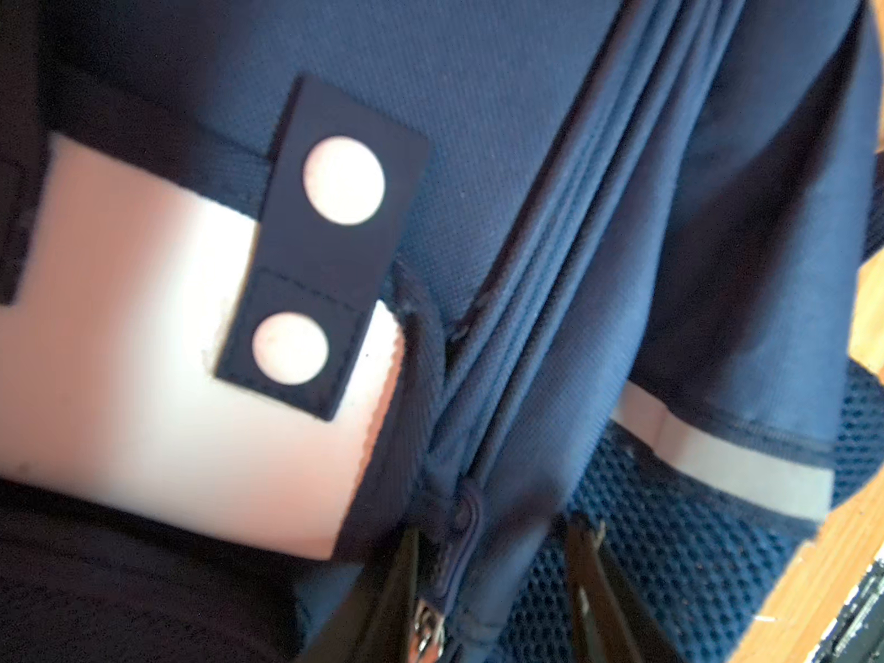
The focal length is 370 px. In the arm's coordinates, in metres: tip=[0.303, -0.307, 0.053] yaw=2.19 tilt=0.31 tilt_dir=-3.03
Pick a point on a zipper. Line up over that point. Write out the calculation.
Zipper: at (437, 595)
Spot straight below the gripper: (485, 534)
Gap right in the picture: about -0.012 m
Gap up in the picture: about -0.008 m
Picture right, in the arm's axes = (cos(yaw), sin(yaw)) = (cos(2.19), sin(2.19)) = (-0.580, 0.814)
Picture up, in the arm's axes = (-sin(yaw), cos(yaw)) = (-0.814, -0.580)
Move = gap right * picture right + gap up * picture up = -0.012 * (-0.580, 0.814) + (-0.008) * (-0.814, -0.580) = (0.013, -0.005) m
New position = tip + move = (0.303, -0.307) + (0.013, -0.005) = (0.316, -0.312) m
Length of the move = sqrt(0.013^2 + (-0.005)^2) = 0.014 m
Already lined up (within 0.02 m)? 0.014 < 0.02, so yes
